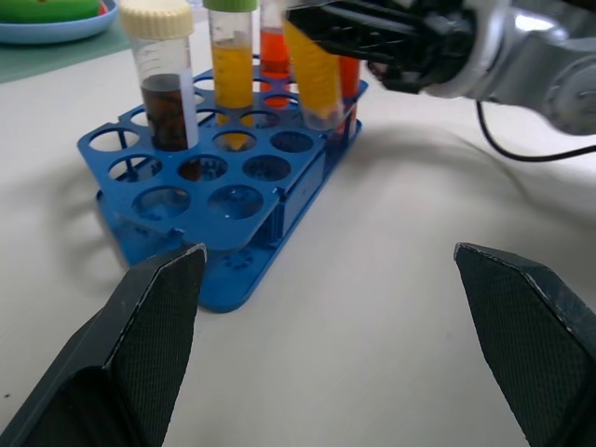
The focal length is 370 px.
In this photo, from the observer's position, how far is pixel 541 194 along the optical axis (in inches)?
11.76

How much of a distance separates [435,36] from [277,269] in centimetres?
16.0

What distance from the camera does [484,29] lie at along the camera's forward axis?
21.7cm

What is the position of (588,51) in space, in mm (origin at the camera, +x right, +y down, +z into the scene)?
(180, -108, 223)

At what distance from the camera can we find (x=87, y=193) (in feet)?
0.849

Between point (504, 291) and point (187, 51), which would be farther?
point (187, 51)

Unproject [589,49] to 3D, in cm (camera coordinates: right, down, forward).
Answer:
(18.0, -10.9, 22.4)

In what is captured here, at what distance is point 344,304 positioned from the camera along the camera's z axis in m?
0.204

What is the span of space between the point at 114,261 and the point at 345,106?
7.87 inches

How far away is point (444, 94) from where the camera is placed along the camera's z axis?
249 mm

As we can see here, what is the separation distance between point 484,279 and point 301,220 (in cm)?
17.3

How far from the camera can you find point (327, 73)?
9.05 inches

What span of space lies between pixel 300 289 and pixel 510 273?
14.3 centimetres

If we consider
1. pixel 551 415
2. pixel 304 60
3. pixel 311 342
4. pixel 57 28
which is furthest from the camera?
pixel 57 28

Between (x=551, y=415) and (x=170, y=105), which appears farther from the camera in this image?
(x=170, y=105)

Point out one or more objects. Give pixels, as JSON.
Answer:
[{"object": "blue rack", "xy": [233, 252]}]

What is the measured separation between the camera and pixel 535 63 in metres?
0.236

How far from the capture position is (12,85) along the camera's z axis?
0.388 m
